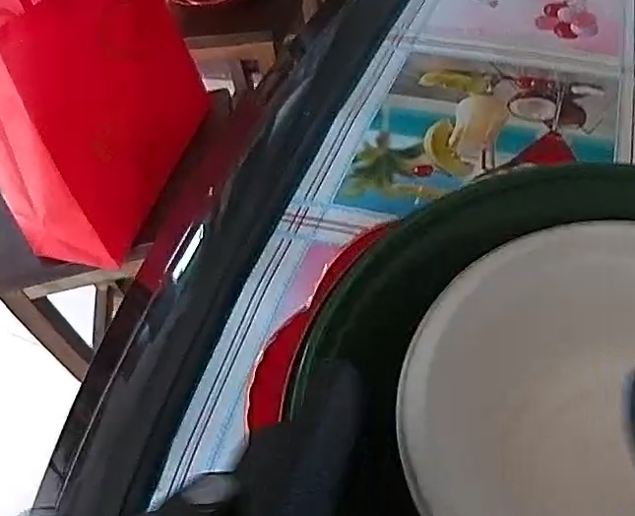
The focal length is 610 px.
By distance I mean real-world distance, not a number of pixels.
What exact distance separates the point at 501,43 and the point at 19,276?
614 millimetres

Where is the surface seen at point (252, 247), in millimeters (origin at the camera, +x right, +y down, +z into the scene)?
(-28, -4, 263)

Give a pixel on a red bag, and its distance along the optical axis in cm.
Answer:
(73, 98), 50.4 cm

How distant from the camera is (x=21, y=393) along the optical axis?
44.15 inches

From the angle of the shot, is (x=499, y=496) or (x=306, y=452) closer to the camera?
(x=306, y=452)

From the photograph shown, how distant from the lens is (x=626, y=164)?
169 mm

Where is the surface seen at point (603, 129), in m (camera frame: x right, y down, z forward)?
(0.140, -0.065, 0.272)

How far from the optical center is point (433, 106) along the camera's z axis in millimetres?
303

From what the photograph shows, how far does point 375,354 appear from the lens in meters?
0.15

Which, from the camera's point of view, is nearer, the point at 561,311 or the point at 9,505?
the point at 561,311

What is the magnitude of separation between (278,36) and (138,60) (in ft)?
1.29

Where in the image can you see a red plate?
[280, 364]

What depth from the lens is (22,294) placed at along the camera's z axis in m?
0.70

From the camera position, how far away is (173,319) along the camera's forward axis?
24.4 centimetres

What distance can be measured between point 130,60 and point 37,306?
36.4 centimetres

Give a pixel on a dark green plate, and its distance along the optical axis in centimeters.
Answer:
(595,187), 16.8 centimeters

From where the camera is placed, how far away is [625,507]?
0.13m

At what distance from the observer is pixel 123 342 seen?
24.5 centimetres

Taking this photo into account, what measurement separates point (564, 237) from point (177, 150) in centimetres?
58.5

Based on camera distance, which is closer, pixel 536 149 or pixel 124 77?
pixel 536 149
